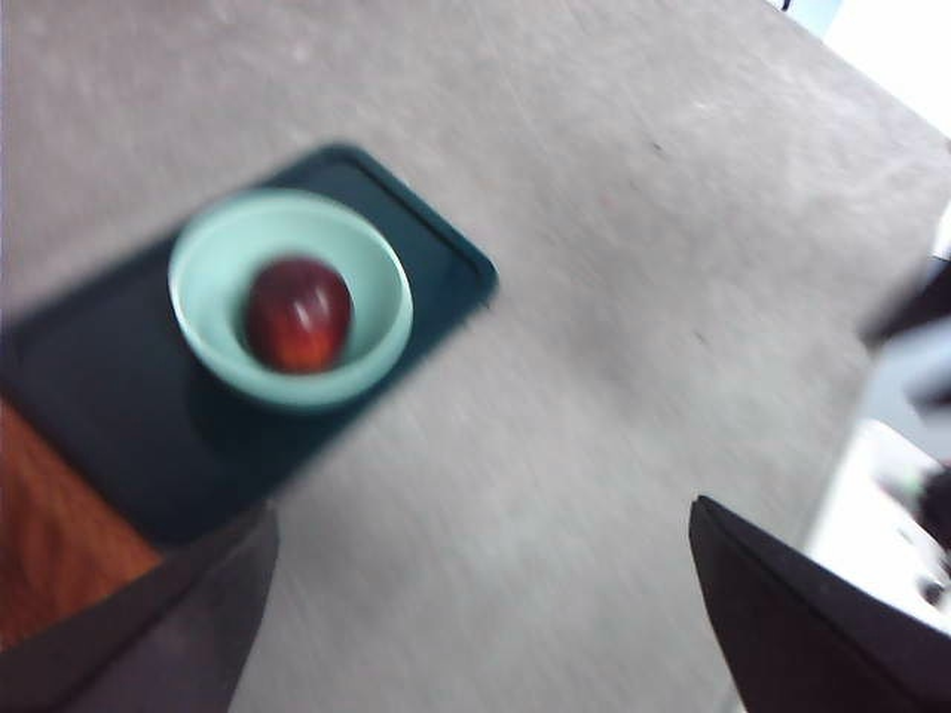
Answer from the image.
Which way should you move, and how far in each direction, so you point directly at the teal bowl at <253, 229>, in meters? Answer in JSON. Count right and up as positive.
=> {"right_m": -0.14, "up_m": 0.00}
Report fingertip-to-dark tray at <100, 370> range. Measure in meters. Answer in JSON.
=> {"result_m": 0.32}
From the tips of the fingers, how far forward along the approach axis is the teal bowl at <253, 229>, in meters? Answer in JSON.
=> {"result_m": 0.29}
